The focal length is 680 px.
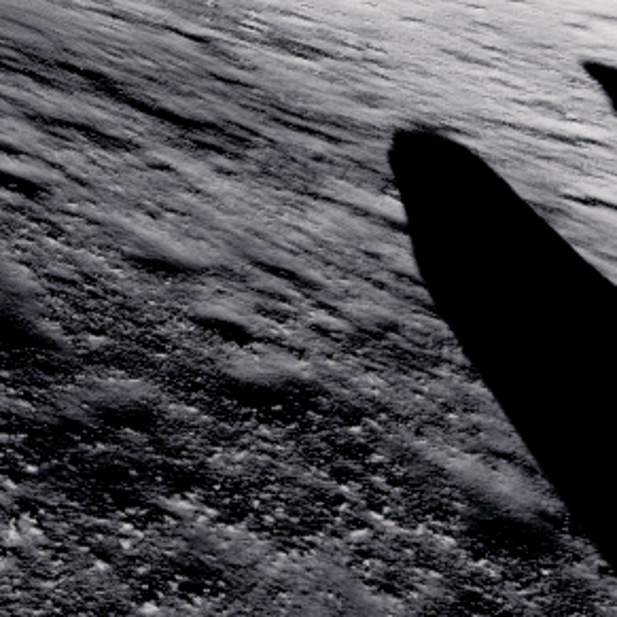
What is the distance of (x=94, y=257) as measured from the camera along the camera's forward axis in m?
6.69

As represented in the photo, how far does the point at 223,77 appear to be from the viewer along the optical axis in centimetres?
1578

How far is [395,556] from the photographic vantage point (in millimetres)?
4727

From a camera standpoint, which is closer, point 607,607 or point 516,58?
point 607,607

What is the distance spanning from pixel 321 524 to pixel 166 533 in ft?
3.90

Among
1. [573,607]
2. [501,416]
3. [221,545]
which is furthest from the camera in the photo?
[501,416]

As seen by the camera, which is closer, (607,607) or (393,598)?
(393,598)

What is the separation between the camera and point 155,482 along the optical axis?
426 cm

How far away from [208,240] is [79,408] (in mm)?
4037

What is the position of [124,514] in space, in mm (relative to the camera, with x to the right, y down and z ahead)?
(-1102, 1230, 3873)

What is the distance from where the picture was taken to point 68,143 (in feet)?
29.9

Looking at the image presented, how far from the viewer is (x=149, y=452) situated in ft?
14.7

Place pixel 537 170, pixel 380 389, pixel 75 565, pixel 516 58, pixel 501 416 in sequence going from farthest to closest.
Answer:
pixel 516 58
pixel 537 170
pixel 501 416
pixel 380 389
pixel 75 565

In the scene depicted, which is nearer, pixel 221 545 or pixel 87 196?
pixel 221 545

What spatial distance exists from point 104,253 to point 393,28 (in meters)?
21.5

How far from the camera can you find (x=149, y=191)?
884cm

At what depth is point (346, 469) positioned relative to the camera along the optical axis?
5417mm

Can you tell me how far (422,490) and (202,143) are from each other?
7.79 m

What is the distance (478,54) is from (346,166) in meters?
14.6

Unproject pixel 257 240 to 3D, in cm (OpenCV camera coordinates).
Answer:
(-72, -88, 894)

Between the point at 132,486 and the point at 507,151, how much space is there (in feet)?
54.7

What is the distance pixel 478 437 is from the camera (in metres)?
6.74

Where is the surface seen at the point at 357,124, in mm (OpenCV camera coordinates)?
(984, -4277, 16556)
